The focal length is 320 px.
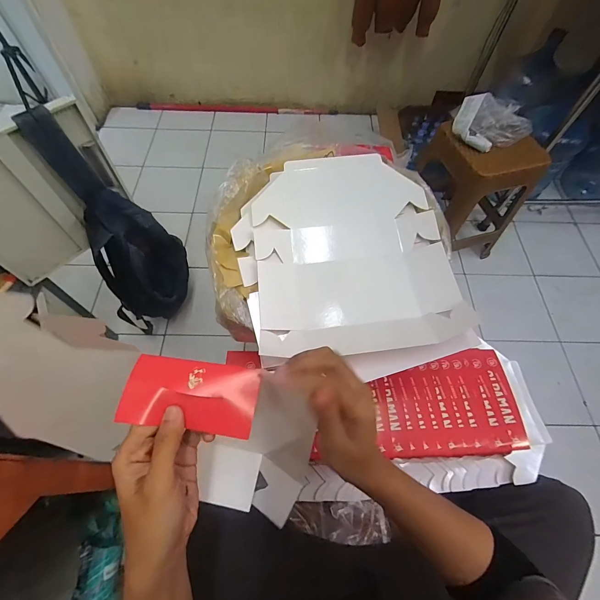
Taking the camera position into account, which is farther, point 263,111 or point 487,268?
point 263,111

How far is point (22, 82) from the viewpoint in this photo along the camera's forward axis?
1.398 metres

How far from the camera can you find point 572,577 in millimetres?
470

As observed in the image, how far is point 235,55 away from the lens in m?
1.622

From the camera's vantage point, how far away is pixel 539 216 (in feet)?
4.715

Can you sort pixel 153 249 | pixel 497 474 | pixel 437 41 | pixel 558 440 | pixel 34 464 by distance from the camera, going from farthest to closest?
1. pixel 437 41
2. pixel 558 440
3. pixel 153 249
4. pixel 497 474
5. pixel 34 464

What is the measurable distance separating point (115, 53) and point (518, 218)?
2042 millimetres

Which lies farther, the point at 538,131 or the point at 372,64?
the point at 372,64

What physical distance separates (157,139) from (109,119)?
291 mm

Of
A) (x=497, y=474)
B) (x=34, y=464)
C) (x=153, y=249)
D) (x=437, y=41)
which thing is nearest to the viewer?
(x=34, y=464)

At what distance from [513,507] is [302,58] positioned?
1982mm

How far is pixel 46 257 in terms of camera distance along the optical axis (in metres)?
0.737

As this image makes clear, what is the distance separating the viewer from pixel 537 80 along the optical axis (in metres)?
1.308

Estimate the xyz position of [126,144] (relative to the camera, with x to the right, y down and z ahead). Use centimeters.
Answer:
(-81.6, -73.1, 148.8)

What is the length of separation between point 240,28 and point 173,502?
6.533 ft

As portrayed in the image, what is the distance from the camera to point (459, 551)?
29.3 centimetres

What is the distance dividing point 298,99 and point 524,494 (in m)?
1.947

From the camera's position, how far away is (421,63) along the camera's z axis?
1.660m

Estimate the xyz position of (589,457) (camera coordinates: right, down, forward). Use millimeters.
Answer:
(919, 501, 1004)

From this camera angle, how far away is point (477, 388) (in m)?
0.524

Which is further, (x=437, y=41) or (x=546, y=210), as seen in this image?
(x=437, y=41)

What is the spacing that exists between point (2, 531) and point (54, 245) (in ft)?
1.972

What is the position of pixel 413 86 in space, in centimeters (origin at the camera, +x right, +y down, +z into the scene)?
(63.1, -118.6, 175.5)
